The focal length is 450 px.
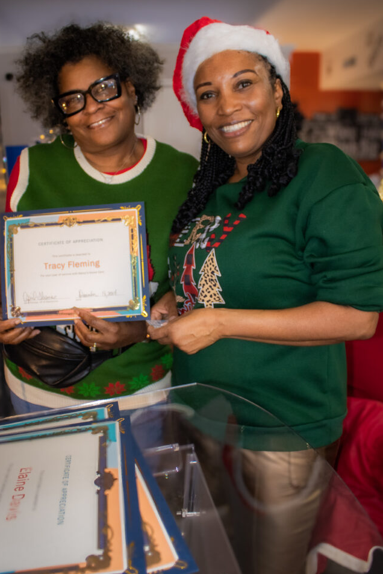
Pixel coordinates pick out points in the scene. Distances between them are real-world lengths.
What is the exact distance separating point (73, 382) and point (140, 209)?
1.90 feet

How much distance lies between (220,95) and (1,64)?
2967 mm

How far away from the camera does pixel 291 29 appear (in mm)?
6525

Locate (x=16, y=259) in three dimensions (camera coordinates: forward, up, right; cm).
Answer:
(126, 8, -49)

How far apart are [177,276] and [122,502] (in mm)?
772

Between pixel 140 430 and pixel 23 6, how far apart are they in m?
5.50

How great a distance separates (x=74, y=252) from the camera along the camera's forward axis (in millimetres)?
1238

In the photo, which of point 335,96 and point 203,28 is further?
point 335,96

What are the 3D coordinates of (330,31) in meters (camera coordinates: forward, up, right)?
(6.84, 3.86, 2.09)

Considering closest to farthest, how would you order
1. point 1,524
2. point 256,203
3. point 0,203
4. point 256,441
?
point 1,524
point 256,441
point 256,203
point 0,203

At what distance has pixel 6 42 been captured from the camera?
5.52m

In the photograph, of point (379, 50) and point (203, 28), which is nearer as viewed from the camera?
point (203, 28)

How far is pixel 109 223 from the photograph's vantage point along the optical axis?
124 cm

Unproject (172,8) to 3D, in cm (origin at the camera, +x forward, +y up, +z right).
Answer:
(521, 321, -22)

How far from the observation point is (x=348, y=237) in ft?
3.25

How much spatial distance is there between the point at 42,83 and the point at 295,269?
1.08 meters

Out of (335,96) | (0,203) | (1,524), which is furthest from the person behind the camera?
(335,96)

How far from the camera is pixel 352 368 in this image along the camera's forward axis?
1794 millimetres

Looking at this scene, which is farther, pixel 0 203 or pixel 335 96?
pixel 335 96

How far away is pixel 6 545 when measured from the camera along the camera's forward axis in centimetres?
57

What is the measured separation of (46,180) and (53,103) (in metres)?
0.28

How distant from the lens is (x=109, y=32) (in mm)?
1484

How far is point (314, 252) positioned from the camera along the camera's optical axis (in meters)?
1.06
